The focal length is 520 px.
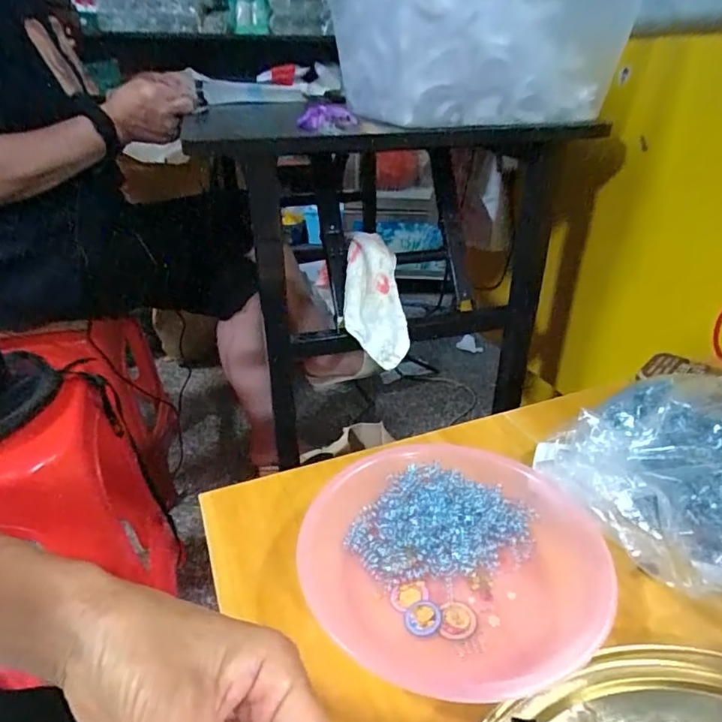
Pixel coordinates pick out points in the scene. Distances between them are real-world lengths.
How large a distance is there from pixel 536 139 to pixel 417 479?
49.9 centimetres

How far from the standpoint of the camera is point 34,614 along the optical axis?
22.1cm

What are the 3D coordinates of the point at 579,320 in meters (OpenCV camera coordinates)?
(0.377, -0.070, 0.887)

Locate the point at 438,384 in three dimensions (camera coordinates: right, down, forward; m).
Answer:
(0.231, 0.070, 1.530)

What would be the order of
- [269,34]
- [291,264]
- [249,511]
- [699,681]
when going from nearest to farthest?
1. [699,681]
2. [249,511]
3. [291,264]
4. [269,34]

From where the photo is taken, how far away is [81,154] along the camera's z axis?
72.7cm

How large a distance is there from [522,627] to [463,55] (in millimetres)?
561

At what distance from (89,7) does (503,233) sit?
1.99 m

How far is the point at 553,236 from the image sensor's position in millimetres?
835

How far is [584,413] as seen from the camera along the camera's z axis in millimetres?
415

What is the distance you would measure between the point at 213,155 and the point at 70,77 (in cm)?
31.5

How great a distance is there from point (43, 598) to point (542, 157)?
2.415 ft

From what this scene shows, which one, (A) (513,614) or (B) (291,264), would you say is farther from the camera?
(B) (291,264)

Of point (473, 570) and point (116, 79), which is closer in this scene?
point (473, 570)

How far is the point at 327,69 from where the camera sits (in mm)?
2074

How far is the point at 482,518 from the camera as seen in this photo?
0.38m

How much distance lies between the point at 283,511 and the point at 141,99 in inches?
24.24

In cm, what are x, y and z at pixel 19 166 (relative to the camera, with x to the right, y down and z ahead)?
(-45.2, -25.7, 68.1)

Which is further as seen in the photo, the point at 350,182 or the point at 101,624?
the point at 350,182

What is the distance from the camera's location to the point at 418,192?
207.5cm

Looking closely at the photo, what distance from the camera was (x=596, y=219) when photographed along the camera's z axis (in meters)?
0.76

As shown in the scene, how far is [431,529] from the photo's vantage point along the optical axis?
14.40 inches

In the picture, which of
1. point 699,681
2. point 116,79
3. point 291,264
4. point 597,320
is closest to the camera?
point 699,681
